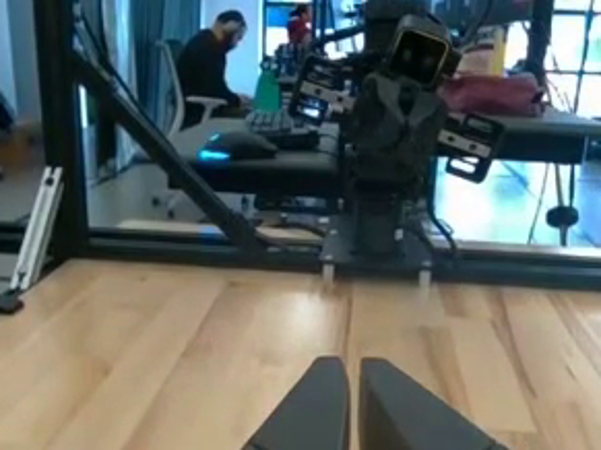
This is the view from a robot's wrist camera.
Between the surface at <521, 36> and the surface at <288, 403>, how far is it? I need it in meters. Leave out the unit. 1.53
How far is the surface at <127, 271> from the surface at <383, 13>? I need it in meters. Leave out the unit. 0.38
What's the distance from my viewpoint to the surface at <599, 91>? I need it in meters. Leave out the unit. 4.57
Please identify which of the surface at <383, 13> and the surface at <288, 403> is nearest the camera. surface at <288, 403>
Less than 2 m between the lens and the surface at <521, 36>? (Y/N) Y.
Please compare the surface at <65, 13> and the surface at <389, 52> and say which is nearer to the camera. surface at <389, 52>
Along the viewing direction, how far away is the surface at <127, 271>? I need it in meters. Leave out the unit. 0.75
